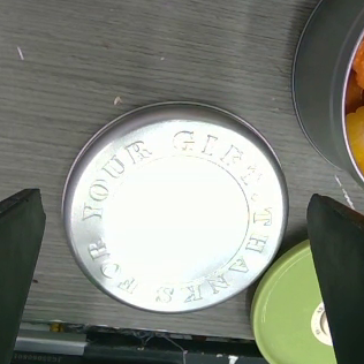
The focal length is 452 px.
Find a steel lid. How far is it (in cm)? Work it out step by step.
Pixel: (175, 207)
Edges: (62, 207), (288, 207)
Span in the image = 288 - 62 = 226 px
Physical span ≈ 13.2 cm
Depth = focal length * physical span / span in the image = 452 * 13.2 / 226 = 26.4 cm
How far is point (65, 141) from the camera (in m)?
0.255
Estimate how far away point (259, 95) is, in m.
0.258
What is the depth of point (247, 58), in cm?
25.1
